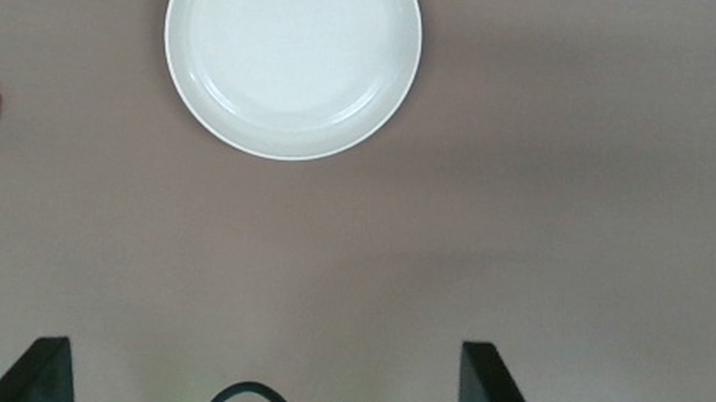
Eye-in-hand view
From the tips of the fingers, how far is it to the plate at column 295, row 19?
A: 58.8cm
B: 38.5cm
B
